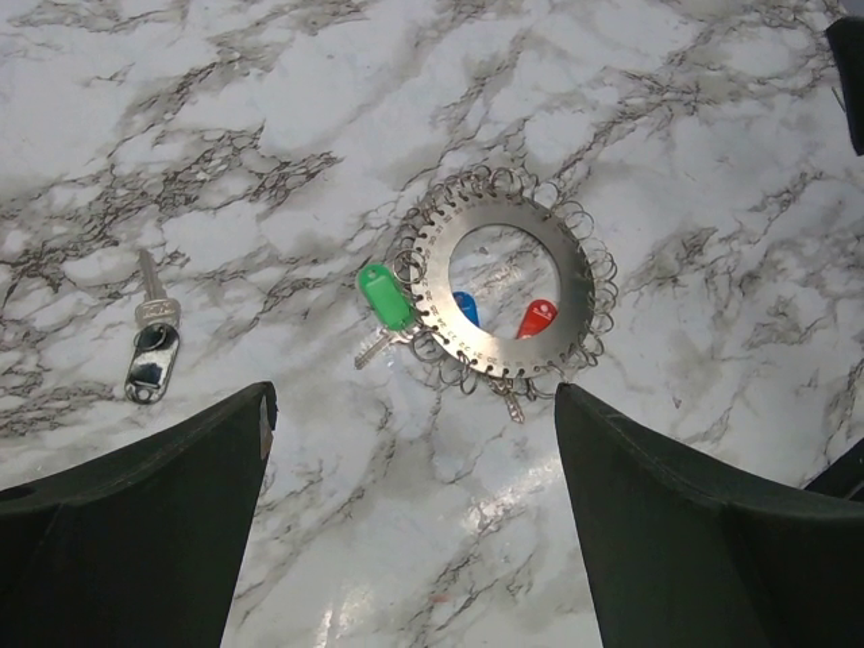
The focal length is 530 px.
If a robot asked for the rightmost of the green-headed key located at column 380, row 286 and the red-headed key located at column 542, row 311 picked the green-headed key located at column 380, row 286, did it make a mistake?
yes

Suppose a bug flipped the camera feed horizontally. Would the green-headed key located at column 380, row 286 then show up to the left or right of the red-headed key located at column 542, row 311?
right

